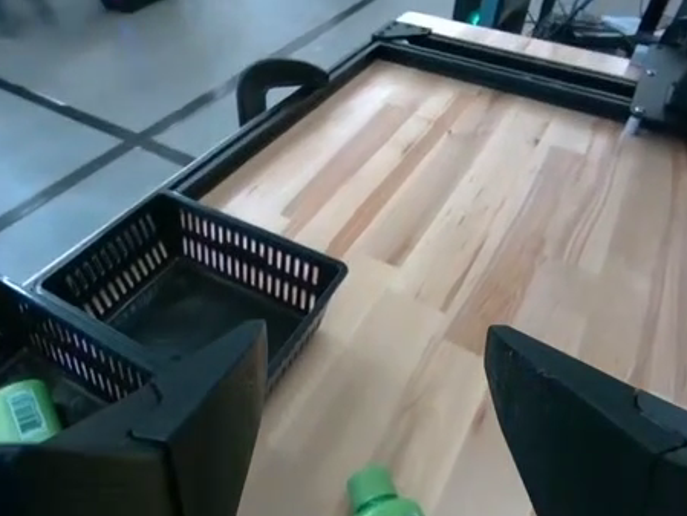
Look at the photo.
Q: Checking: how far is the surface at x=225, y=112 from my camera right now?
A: Approximately 2.175 meters.
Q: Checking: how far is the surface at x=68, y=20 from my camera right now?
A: Approximately 2.925 meters.
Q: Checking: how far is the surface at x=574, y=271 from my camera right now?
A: Approximately 0.387 meters.
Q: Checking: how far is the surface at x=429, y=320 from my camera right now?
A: Approximately 0.348 meters.
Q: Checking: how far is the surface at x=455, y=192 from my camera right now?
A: Approximately 0.456 meters.
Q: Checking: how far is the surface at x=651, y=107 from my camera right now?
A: Approximately 0.526 meters.
